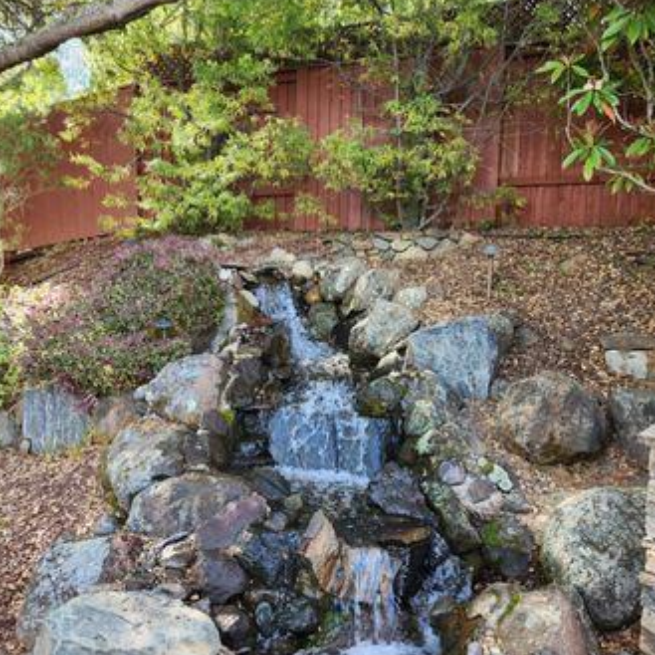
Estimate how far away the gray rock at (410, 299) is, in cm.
591.8
